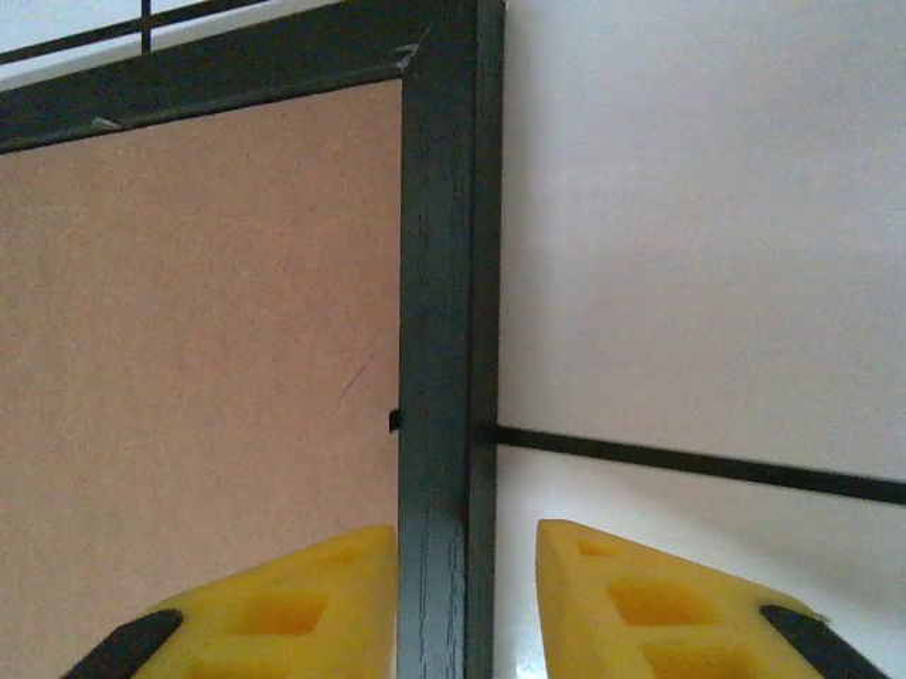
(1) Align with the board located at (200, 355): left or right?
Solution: left
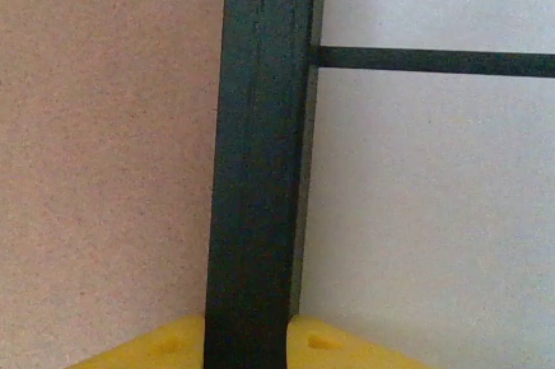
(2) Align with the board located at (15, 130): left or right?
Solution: left
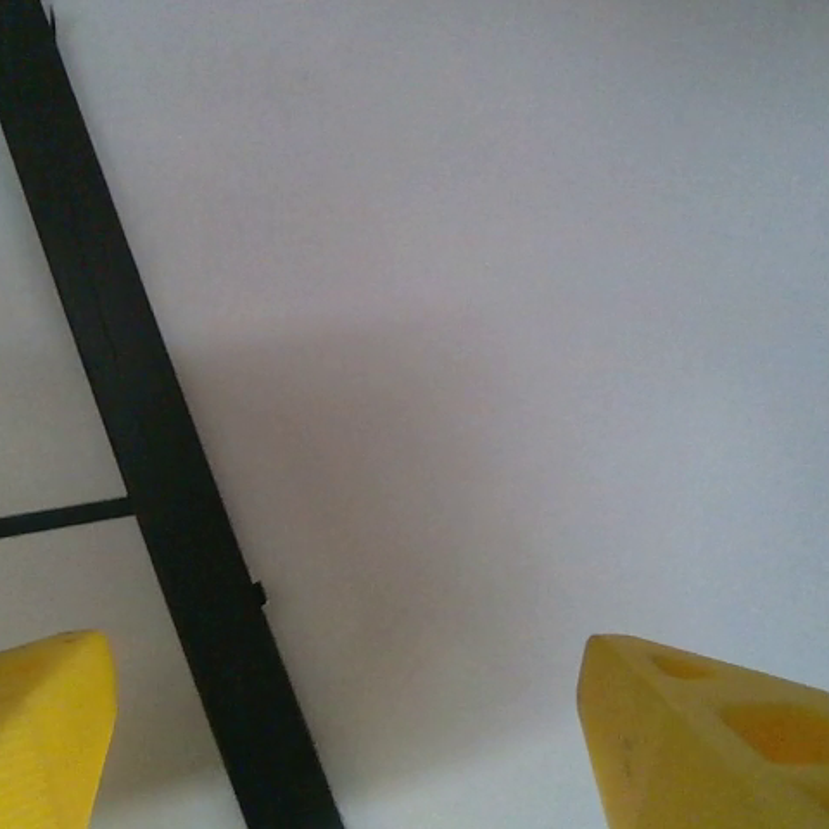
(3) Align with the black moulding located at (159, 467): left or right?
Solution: left
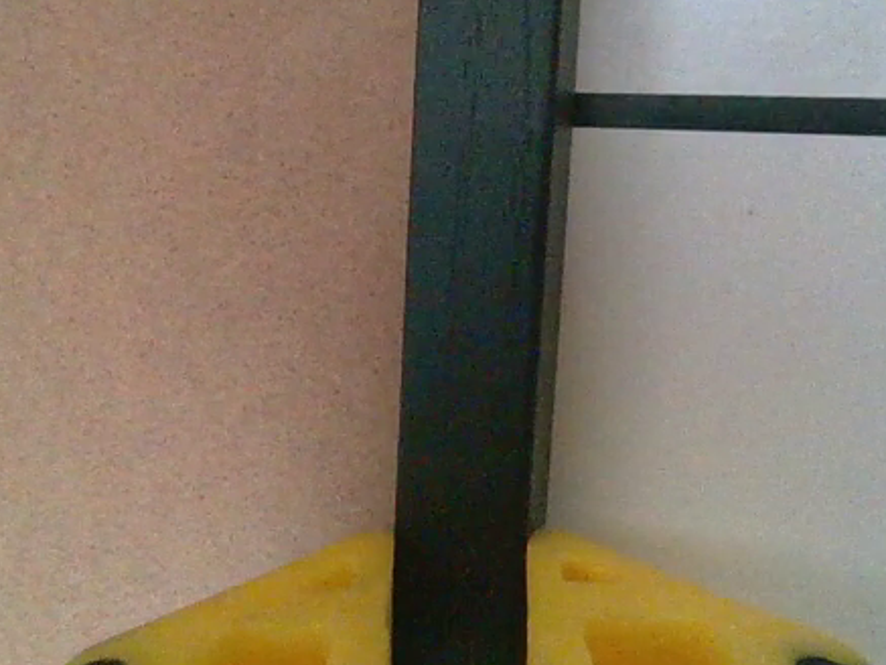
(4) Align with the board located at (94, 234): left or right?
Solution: left
